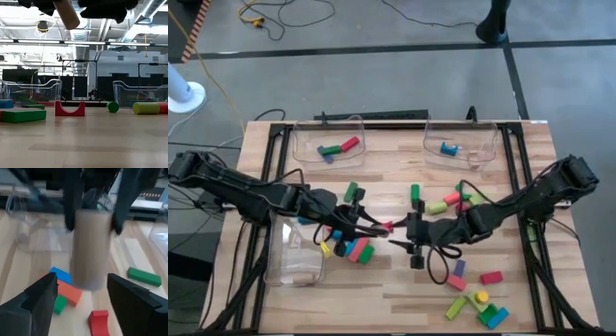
**Question:** Range to the plain wood cylinder located at (92, 247)?
1. 0.112 m
2. 0.531 m
3. 0.051 m
4. 0.244 m
**Answer:** 1

**Question:** If the end effector should aim straight at the plain wood cylinder located at (92, 247), what in-plane move is needed?
**Answer:** right by 0.007 m / up by 0.020 m

